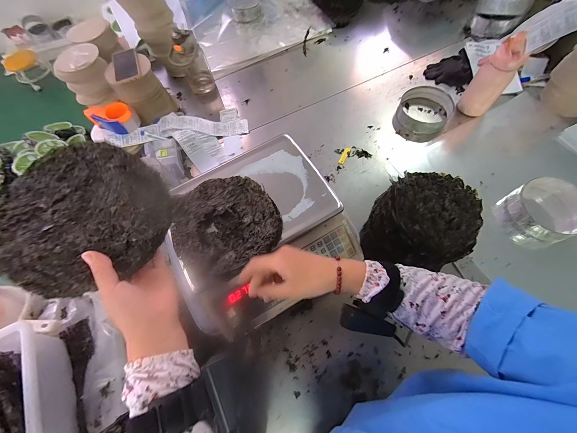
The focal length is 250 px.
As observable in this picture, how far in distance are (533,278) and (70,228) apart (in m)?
1.812

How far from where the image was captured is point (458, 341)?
0.997 ft

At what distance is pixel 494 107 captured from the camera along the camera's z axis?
99.2cm

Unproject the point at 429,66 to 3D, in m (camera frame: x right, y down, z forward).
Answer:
(0.608, -0.646, 1.095)

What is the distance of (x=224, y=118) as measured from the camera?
40.52 inches

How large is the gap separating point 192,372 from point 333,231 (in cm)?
34.7

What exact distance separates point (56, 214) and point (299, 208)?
36.5cm

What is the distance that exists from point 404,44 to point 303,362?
167.0 cm

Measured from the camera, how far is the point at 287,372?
25.50 inches

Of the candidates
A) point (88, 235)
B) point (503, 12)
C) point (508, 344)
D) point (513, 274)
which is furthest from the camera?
point (513, 274)

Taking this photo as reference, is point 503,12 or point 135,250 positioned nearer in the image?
point 135,250

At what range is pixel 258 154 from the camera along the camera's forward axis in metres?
0.569

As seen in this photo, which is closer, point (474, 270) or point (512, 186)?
point (474, 270)

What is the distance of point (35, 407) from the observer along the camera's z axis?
1.367 ft

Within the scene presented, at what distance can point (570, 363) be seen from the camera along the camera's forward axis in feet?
0.666

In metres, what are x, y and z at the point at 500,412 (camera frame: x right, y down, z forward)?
(0.176, 0.162, 0.210)

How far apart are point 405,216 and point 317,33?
1141 mm

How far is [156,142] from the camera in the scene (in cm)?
87.9

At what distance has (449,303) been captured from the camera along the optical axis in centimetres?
30.2

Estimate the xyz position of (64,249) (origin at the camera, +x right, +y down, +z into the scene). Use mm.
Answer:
(-263, 38, 298)

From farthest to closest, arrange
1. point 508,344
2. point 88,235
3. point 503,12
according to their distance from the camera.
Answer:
1. point 503,12
2. point 88,235
3. point 508,344

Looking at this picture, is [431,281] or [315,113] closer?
[431,281]

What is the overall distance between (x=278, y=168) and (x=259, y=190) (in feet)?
0.250
